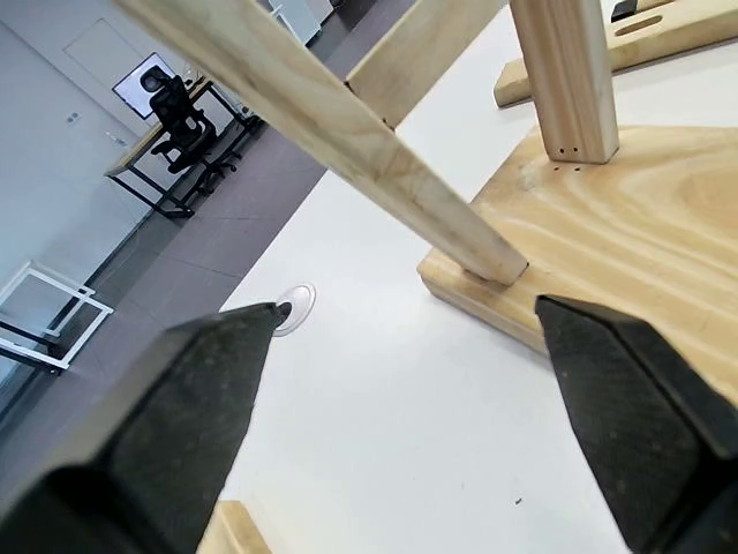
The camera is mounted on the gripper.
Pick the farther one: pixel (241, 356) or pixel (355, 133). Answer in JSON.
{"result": "pixel (355, 133)"}
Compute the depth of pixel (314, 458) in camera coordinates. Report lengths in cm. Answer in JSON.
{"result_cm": 22.0}
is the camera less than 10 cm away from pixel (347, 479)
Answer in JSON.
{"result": false}
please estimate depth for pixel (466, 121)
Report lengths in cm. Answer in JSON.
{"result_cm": 36.2}
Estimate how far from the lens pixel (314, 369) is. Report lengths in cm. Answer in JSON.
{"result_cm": 26.6}
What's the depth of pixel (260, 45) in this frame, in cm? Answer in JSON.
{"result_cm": 9.6}
